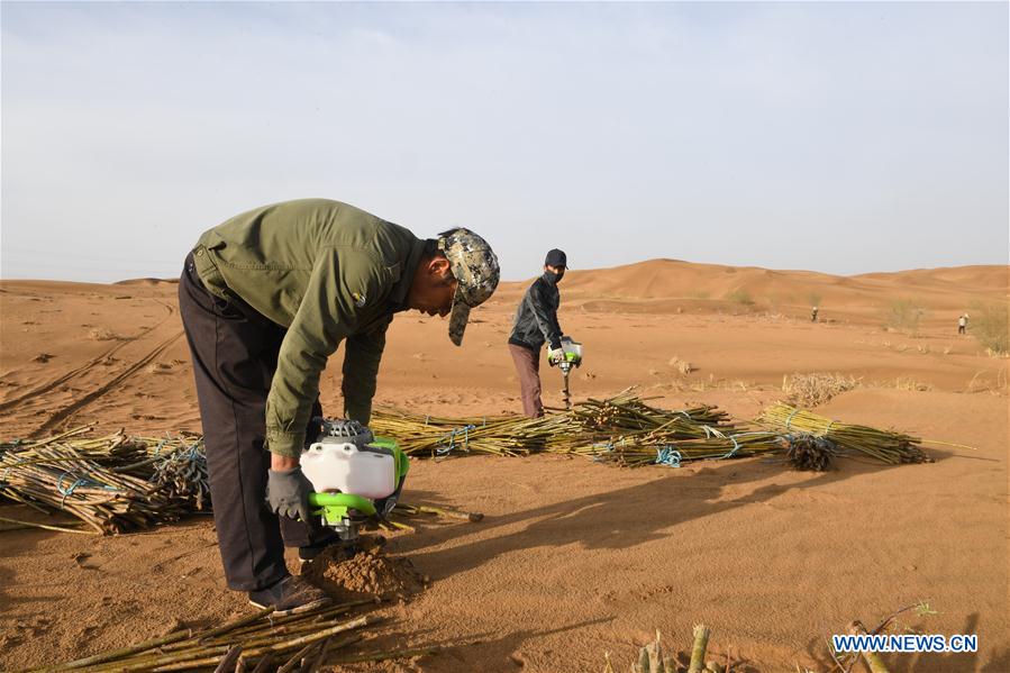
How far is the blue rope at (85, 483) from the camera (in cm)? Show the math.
Endpoints: (57, 490), (117, 488)
True size ≈ 30.1 cm
Apparent size = sqrt((117 - 57)^2 + (490 - 488)^2) = 60 px
Focal length ≈ 710 px
Distance from the camera = focal length * true size / apparent size = 710 * 30.1 / 60 = 356.2 cm
